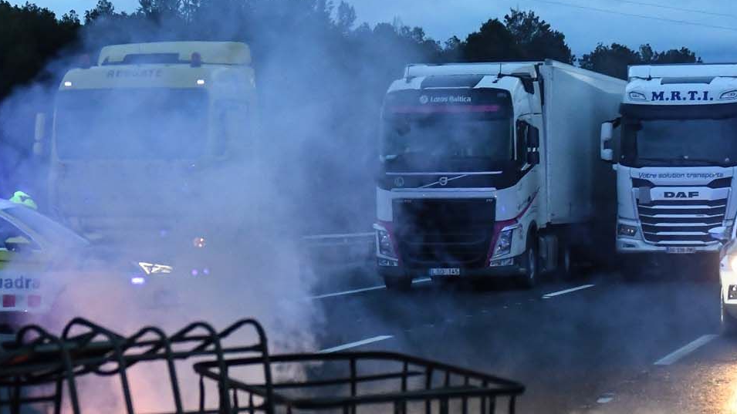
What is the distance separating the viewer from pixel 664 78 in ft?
83.6

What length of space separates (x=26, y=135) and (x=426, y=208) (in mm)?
6262

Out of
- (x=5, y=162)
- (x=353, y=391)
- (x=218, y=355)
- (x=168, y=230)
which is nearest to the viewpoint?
(x=218, y=355)

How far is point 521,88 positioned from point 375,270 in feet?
23.4

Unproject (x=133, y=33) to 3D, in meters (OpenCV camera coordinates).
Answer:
(-3.61, -2.67, 22.68)

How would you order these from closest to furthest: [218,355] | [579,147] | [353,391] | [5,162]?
[218,355], [353,391], [5,162], [579,147]

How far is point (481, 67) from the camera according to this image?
2437cm

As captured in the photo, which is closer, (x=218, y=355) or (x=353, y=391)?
(x=218, y=355)

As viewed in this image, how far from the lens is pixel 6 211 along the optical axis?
46.5 feet

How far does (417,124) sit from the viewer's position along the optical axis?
2335cm

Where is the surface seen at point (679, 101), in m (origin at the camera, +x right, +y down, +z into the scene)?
(5.27, -1.79, 24.99)

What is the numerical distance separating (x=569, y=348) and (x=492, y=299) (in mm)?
7234

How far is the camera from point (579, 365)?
13145 mm

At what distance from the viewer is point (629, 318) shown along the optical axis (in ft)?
60.4

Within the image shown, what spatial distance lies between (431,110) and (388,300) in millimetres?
3497

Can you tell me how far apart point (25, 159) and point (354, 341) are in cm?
882

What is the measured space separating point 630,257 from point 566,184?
1759mm

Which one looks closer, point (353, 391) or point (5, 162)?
point (353, 391)

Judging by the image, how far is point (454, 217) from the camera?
23.1m

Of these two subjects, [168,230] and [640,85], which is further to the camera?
[640,85]

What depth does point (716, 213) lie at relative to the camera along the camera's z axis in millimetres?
24715

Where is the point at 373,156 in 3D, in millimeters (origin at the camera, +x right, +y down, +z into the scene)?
(87, -802, 23580)

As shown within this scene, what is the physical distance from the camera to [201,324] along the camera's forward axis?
457 centimetres
